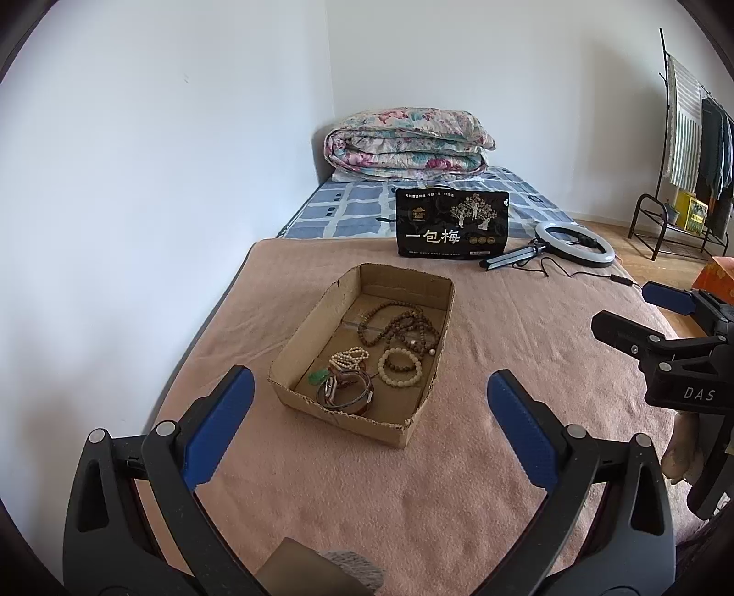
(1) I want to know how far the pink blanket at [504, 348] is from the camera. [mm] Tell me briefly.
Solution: 378 millimetres, roughly.
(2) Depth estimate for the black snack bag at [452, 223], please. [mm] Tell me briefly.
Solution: 545 millimetres from the camera.
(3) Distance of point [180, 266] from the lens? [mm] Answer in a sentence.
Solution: It's roughly 403 millimetres from the lens.
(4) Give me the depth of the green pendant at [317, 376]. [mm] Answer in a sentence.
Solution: That's 352 millimetres.
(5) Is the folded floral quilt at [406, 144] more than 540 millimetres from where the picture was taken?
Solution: yep
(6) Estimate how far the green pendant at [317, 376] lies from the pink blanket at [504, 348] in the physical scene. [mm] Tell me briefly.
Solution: Somewhere around 270 millimetres.
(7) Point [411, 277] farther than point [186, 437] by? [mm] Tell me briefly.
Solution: 384 millimetres more distance.
